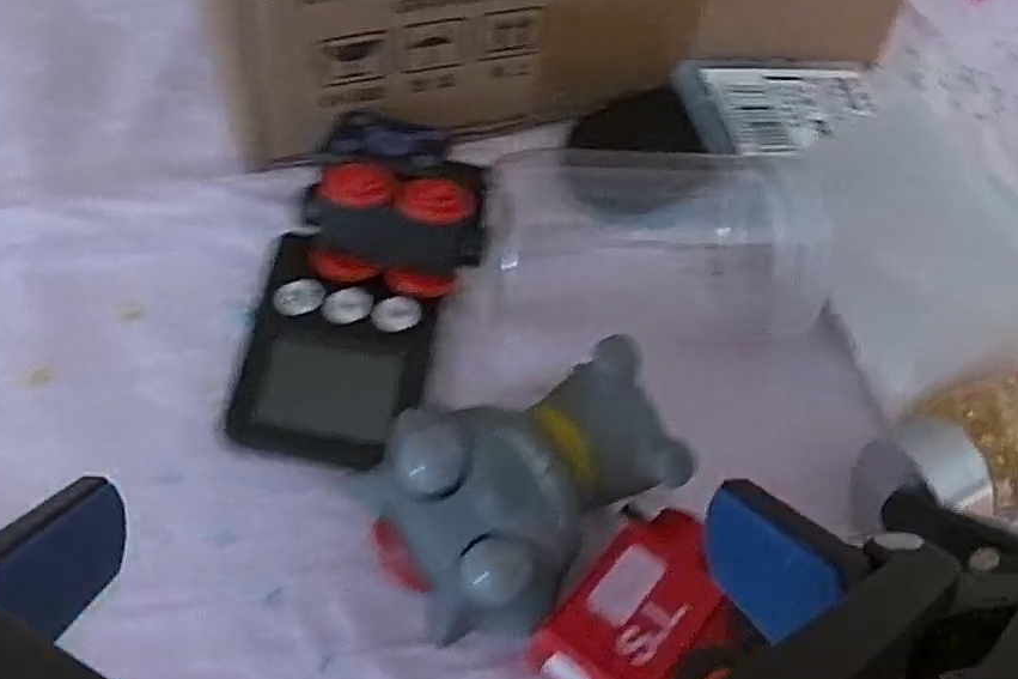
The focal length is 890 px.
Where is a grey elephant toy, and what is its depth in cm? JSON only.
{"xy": [524, 490], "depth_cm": 18.5}
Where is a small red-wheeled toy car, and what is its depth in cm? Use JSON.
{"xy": [398, 214], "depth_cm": 23.2}
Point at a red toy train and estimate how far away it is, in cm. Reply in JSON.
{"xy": [638, 616], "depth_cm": 18.1}
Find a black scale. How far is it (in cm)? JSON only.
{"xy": [333, 370], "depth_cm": 23.7}
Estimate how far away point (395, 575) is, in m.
0.212
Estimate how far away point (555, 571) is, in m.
0.188
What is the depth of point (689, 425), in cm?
23.6
